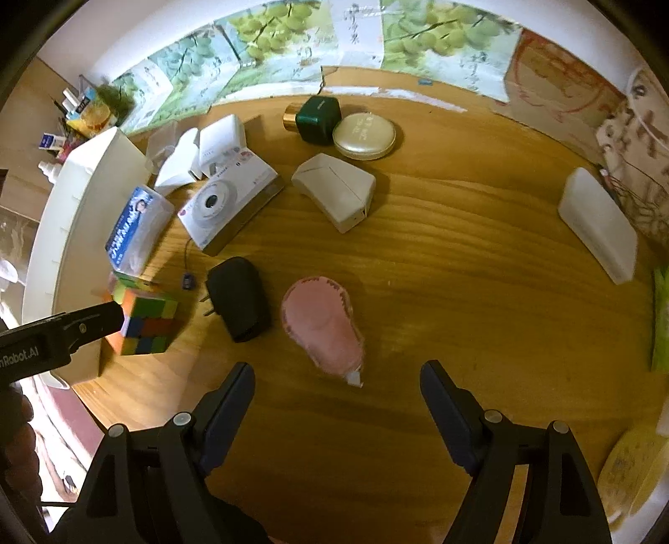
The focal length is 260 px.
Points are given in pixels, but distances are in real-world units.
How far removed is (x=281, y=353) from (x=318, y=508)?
0.456ft

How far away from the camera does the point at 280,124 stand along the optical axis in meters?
0.214

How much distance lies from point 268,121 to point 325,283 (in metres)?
0.192

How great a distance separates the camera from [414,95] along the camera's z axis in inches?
7.86

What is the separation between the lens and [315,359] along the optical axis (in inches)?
6.41

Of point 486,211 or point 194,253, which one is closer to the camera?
point 486,211

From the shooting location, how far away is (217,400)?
81 millimetres

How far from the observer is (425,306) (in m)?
0.173

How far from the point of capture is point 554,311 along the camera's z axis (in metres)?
0.156

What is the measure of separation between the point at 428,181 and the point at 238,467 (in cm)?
28.8

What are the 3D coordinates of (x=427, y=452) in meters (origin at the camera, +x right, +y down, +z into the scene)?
(0.066, 0.117, 0.158)

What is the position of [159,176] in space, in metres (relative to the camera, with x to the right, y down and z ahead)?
(-0.189, -0.126, 0.203)

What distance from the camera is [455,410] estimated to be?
0.251 ft

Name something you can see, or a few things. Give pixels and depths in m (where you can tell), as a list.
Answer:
- cream cup (630,473)
- pink tape dispenser (321,324): 0.165 m
- white case (334,196): 0.168 m
- long white box (598,224)
- green bottle (318,118): 0.168 m
- black plug adapter (238,300): 0.168 m

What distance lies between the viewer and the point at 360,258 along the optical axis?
7.25 inches

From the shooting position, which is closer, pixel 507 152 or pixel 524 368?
pixel 524 368

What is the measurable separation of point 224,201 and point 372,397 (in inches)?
7.32

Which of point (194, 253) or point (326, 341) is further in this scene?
point (194, 253)
